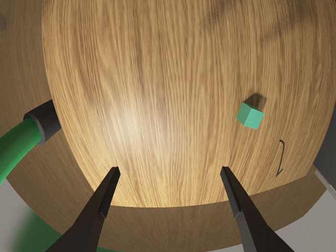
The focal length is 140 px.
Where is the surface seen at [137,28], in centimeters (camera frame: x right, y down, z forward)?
(-4.5, -14.5, 17.2)

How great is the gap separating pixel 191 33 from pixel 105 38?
13.2 cm

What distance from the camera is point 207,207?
4.897 ft

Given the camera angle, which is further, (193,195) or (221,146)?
(193,195)

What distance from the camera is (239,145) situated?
0.266 metres

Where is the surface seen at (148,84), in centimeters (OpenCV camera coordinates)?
(-3.1, -6.5, 21.2)

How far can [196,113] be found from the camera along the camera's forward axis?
0.771 ft

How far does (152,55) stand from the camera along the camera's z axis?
0.192m

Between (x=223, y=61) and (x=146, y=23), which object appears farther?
(x=223, y=61)

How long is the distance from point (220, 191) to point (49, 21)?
558mm

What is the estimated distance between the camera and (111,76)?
0.673 ft

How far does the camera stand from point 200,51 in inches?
7.42

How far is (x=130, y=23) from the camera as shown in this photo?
16.8 cm

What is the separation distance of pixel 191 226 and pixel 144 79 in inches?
90.53

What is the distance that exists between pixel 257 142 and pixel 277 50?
0.195 meters

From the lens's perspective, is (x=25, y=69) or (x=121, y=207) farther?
(x=121, y=207)

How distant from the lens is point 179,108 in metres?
0.231
